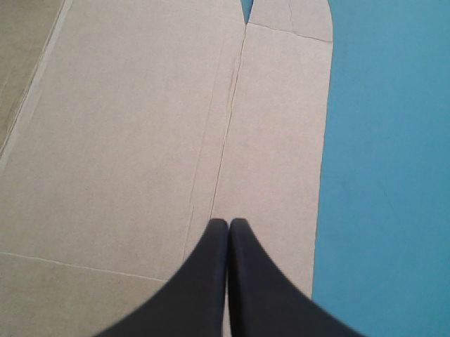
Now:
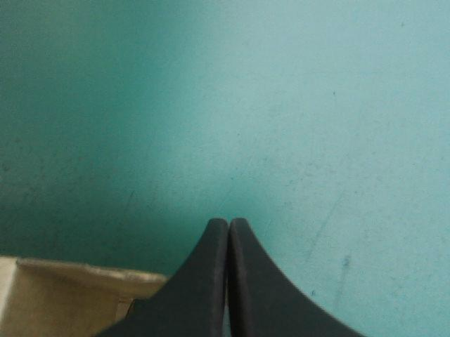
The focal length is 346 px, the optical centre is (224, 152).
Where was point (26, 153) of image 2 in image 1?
out of view
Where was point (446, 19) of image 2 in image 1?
out of view
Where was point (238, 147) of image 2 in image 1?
out of view
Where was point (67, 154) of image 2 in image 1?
out of view
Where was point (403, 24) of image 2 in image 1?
out of view
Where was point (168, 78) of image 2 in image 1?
out of view
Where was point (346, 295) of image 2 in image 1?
[265, 69]
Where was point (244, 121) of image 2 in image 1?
out of view
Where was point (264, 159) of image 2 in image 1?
out of view
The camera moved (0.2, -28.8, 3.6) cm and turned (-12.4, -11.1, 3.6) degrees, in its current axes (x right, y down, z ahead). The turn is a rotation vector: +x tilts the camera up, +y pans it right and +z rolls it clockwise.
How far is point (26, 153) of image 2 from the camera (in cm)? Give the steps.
In image 1: out of view, so can't triangulate
Estimated depth ≈ 31.6 cm
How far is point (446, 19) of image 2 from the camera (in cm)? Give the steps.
In image 1: out of view, so can't triangulate
Estimated depth ≈ 31.1 cm
